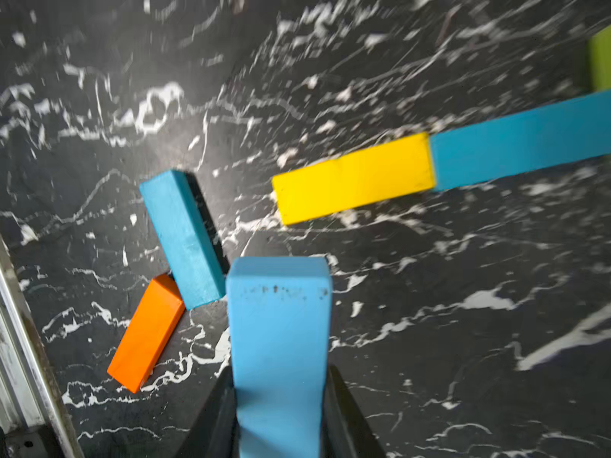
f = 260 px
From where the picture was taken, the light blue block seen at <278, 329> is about 2.6 inches away.
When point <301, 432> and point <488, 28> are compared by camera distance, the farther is point <488, 28>.
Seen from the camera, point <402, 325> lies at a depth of 7.0 inches.
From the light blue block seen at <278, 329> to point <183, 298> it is 5.5 inches.
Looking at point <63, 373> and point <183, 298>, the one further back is point <63, 373>.
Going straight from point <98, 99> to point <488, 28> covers 10.1 inches.
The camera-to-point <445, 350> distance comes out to 6.9 inches.
